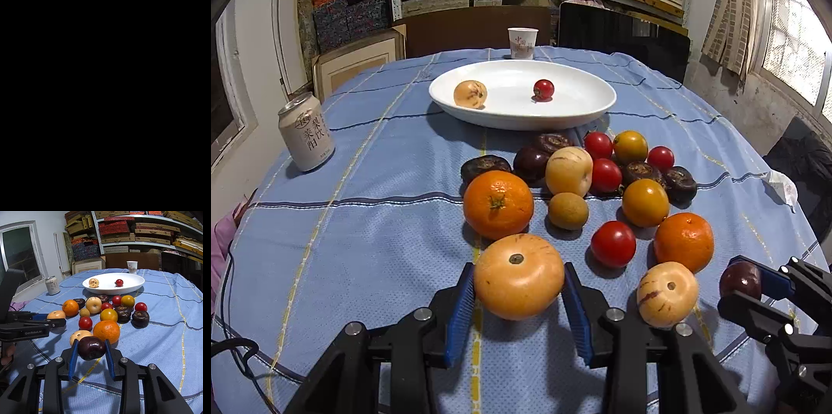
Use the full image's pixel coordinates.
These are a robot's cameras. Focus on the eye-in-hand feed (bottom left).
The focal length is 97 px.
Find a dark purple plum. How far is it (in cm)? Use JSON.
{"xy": [91, 348], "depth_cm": 10.3}
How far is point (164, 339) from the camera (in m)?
0.14
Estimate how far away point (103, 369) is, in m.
0.13
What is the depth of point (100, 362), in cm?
14.1
